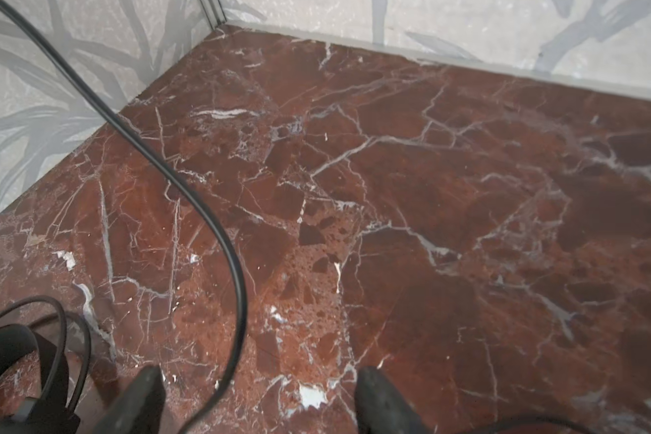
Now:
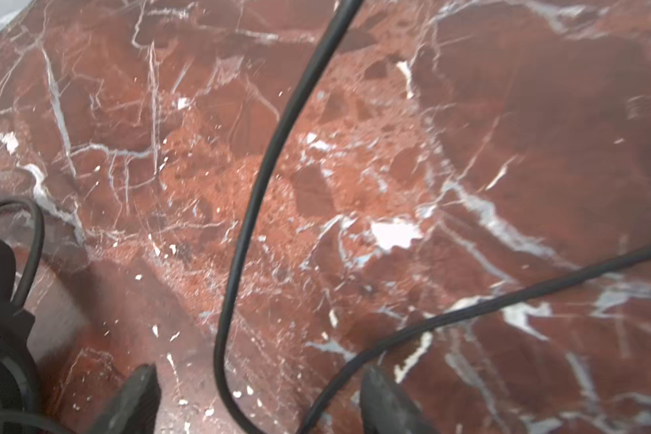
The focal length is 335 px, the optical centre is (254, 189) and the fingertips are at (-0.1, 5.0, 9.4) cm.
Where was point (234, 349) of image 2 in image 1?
out of view
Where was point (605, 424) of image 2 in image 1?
out of view
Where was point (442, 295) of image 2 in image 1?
out of view
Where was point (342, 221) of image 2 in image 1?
[282, 379]
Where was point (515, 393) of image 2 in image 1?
out of view
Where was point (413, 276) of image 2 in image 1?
[318, 430]
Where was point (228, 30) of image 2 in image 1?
[231, 203]
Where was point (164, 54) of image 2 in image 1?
[185, 211]
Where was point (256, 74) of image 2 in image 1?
[245, 247]
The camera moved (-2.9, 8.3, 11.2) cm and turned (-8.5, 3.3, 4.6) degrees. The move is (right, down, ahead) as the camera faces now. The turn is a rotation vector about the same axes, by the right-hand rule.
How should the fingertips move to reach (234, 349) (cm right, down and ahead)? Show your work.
In image 1: out of view, so can't triangulate
Depth by eye ≈ 16.0 cm
Right of the camera ≈ -0.9 cm
Down from the camera ≈ 7.1 cm
From the fingertips = (right, down, depth) - fingertips = (-0.9, 7.1, 16.0) - (-0.1, 5.0, 9.4) = (-0.8, 2.1, 6.6) cm
Between the fingers? no
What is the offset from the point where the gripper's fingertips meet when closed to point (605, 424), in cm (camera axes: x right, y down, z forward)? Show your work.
In image 1: out of view, so can't triangulate
Depth by eye ≈ 11.0 cm
Right of the camera ≈ 11.6 cm
Down from the camera ≈ 7.2 cm
From the fingertips = (right, down, depth) - fingertips = (11.6, 7.2, 11.0) - (-0.1, 5.0, 9.4) = (11.7, 2.2, 1.6) cm
Between the fingers? no
